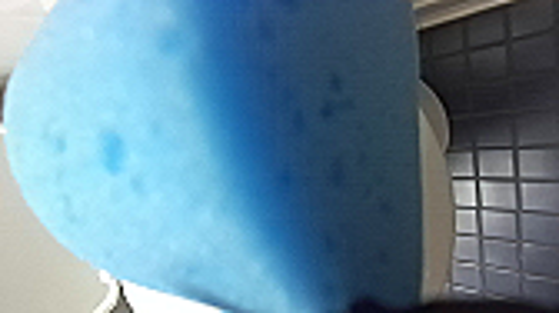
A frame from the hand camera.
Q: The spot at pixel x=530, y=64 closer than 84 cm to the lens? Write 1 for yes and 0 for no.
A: 1
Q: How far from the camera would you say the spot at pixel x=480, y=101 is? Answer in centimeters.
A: Close to 43.8 cm.
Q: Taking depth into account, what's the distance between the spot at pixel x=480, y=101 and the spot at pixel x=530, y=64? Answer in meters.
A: About 0.071 m.
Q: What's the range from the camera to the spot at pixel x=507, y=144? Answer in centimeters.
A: About 42.8 cm from the camera.
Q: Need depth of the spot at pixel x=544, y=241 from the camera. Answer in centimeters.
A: Roughly 42.5 cm from the viewpoint.
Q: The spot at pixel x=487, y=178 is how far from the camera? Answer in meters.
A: Close to 0.455 m.
